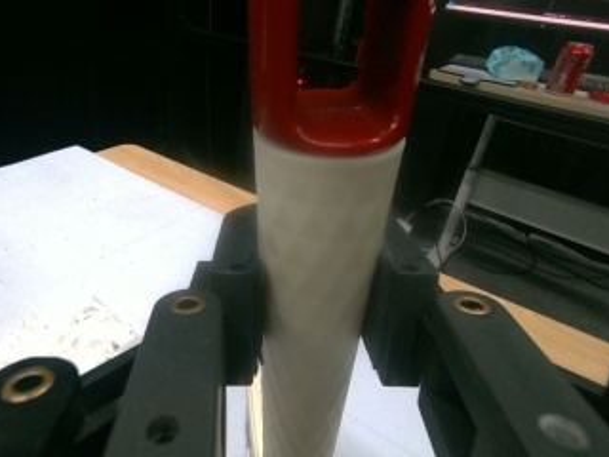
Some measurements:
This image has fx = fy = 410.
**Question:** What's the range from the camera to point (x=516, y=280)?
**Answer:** 168.5 cm

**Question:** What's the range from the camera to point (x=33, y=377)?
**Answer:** 5.7 cm

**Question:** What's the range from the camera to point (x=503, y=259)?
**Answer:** 179.8 cm

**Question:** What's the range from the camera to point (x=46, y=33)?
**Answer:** 106.8 cm

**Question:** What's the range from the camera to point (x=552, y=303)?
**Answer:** 159.2 cm

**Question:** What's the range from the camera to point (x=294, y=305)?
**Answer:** 8.5 cm

